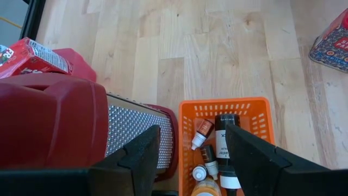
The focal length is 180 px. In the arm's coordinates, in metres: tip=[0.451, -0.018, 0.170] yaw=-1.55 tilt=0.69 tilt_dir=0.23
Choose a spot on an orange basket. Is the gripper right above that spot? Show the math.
Orange basket: at (261, 109)
Spot straight below the gripper: (201, 147)
Gap right in the picture ~ 0.080 m
Gap up in the picture ~ 0.044 m
Picture right, in the arm's axes = (cos(yaw), sin(yaw)) = (cos(-1.55), sin(-1.55)) = (0.021, -1.000)
Picture up, in the arm's axes = (-sin(yaw), cos(yaw)) = (1.000, 0.021)
Move = gap right * picture right + gap up * picture up = 0.080 * (0.021, -1.000) + 0.044 * (1.000, 0.021) = (0.046, -0.079) m
Target = tip + move = (0.451, -0.018) + (0.046, -0.079) = (0.497, -0.097) m
Distance to move = sqrt(0.046**2 + (-0.079)**2) = 0.091 m
Lined up (within 0.02 m)? 0.091 >= 0.02, so no
